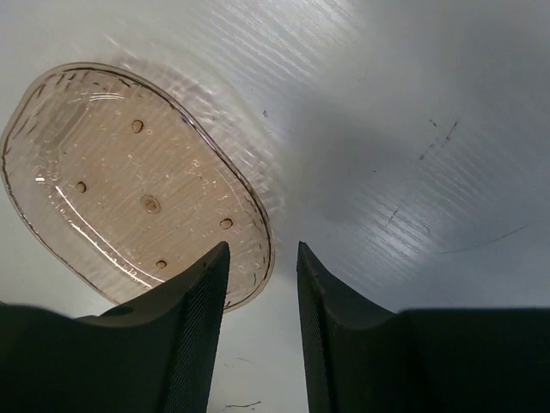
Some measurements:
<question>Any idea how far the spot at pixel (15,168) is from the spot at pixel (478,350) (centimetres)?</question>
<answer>approximately 22.4 cm</answer>
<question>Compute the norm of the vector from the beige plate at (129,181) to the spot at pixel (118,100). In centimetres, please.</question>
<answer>approximately 4.4 cm</answer>
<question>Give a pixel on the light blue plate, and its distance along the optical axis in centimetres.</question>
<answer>not in this picture</answer>
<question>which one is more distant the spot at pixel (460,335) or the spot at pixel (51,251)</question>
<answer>the spot at pixel (51,251)</answer>
